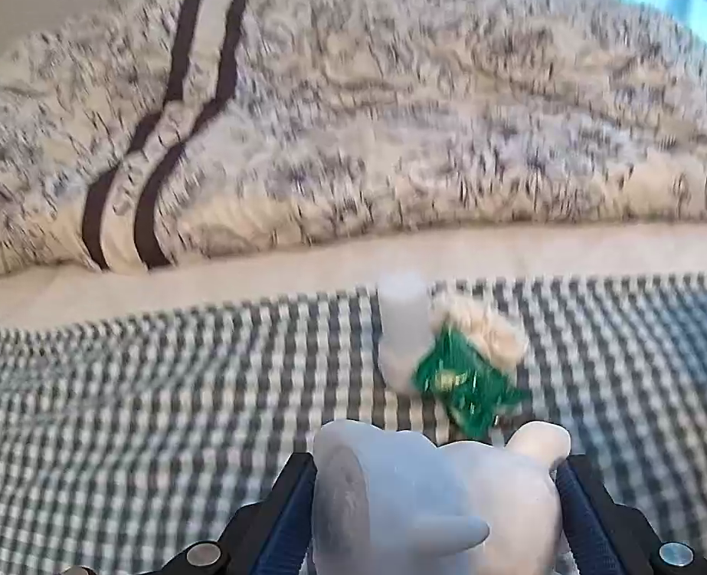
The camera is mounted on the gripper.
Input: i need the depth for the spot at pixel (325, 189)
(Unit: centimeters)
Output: About 51.9 cm.
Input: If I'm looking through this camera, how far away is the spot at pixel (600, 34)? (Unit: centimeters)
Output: 63.6 cm.
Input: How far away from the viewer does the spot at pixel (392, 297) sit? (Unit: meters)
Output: Looks like 0.302 m.
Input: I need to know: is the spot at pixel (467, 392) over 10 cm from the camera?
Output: Yes
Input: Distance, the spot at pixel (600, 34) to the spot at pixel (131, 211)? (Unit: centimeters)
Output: About 76.2 cm.
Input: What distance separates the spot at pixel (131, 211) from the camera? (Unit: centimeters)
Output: The spot at pixel (131, 211) sits about 55.7 cm away.
